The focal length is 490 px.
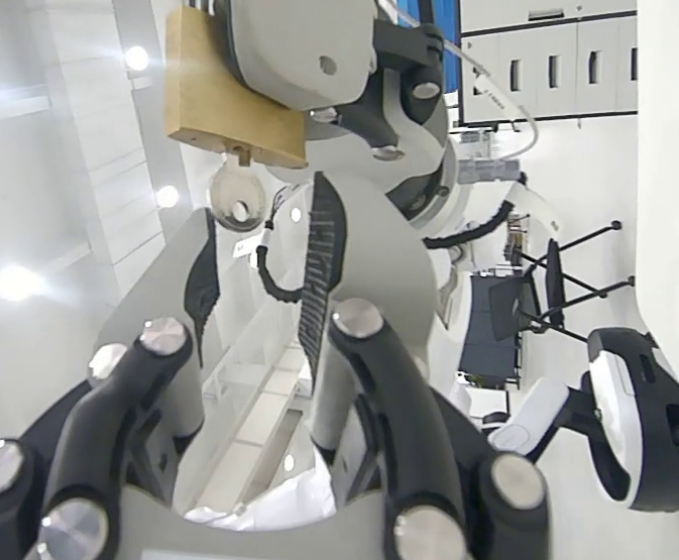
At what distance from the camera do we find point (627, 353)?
219.3cm

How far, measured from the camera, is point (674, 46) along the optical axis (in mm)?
398

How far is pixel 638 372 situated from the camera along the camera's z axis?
211.3 cm

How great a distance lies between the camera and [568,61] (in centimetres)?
170.3

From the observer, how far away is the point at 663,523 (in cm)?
244.9

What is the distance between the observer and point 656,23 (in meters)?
0.428

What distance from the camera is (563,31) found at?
166.0 cm

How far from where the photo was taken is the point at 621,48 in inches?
66.87

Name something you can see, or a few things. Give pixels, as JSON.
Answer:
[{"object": "key", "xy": [233, 203]}, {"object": "padlock", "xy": [229, 89]}]
